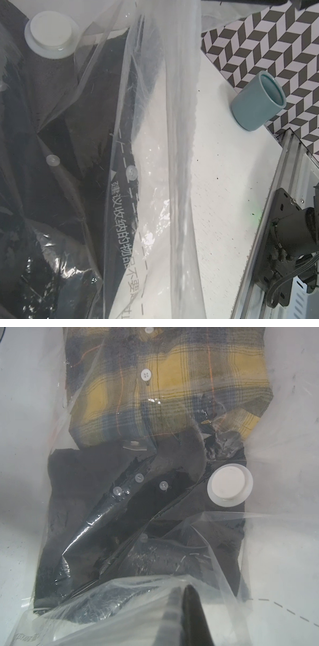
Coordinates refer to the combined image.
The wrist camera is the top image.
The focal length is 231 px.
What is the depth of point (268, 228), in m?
0.37
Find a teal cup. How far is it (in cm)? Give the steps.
Position in the image: (256, 102)
Opposite edges: (237, 121), (278, 83)
Size in pixels = sqrt((278 - 237)^2 + (121 - 83)^2) = 56 px
True size ≈ 10.3 cm
Depth = focal length * true size / size in pixels = 231 * 10.3 / 56 = 42.5 cm
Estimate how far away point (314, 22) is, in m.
0.44
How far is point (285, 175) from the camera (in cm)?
47.6
